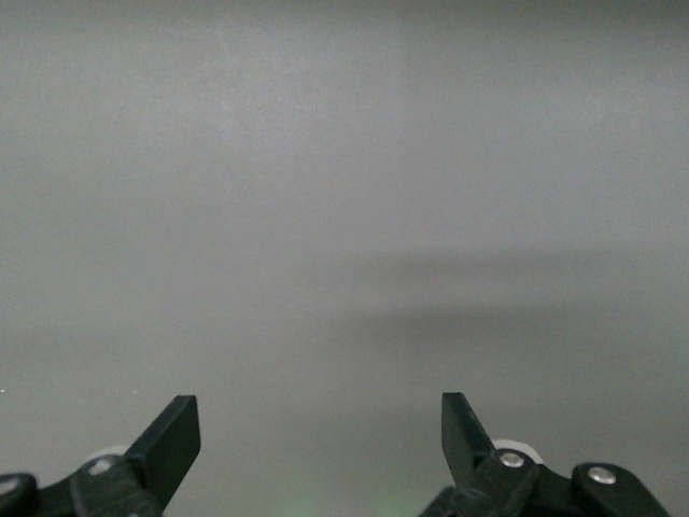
Input: I'd like to know the distance between the point at (657, 67) and the point at (79, 311). (Unit: m) Reply in plain English.
Output: About 0.795m.
Input: What's the as-the-crow-flies distance from the point at (27, 361) to the point at (89, 347) (m)? Reply in plain English.
Output: Around 0.092m.
Input: closest to cam between the point at (657, 67) and the point at (27, 361)? Reply in plain English.
Output: The point at (657, 67) is in front.
